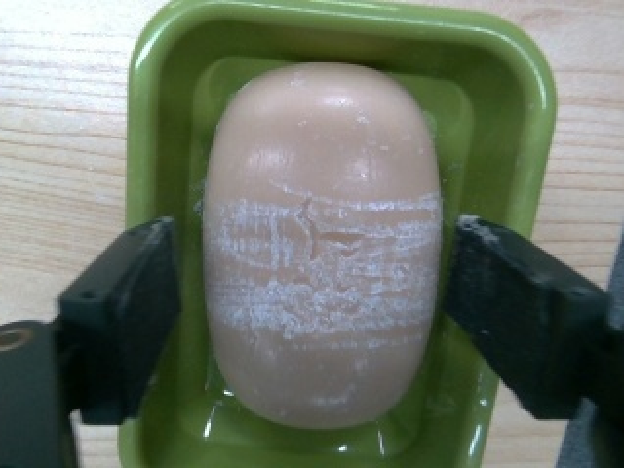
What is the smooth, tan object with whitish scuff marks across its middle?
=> A bar of soap
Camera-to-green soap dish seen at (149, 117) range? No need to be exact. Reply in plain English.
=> In camera coordinates, the green soap dish seen at (149, 117) has a depth of 9 cm.
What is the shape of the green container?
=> The green container is rectangular with rounded corners.
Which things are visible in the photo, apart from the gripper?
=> A bar of soap, a green dish, a light wooden surface and part of a dark grey material at the right edge are visible.
